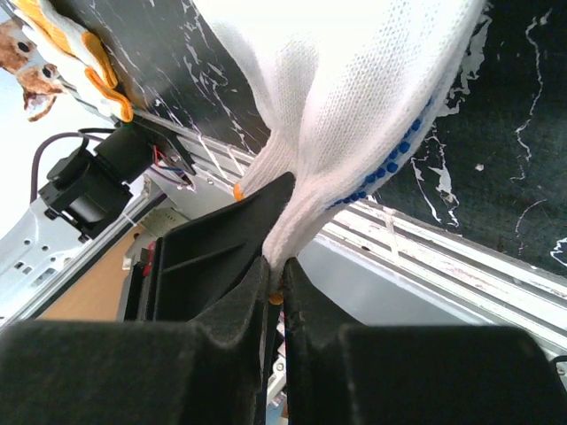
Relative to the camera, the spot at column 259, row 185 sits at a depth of 17.4 centimetres.
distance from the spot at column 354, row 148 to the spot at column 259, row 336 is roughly 6.5 centimetres
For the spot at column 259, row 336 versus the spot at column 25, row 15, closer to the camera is the spot at column 259, row 336.
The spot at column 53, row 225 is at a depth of 39.5 centimetres.
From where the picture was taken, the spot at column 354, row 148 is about 11.4 centimetres away.
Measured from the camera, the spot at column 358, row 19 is 9.8 centimetres away.
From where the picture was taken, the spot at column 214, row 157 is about 35.7 centimetres away.
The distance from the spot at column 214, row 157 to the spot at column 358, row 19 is 27.5 centimetres.
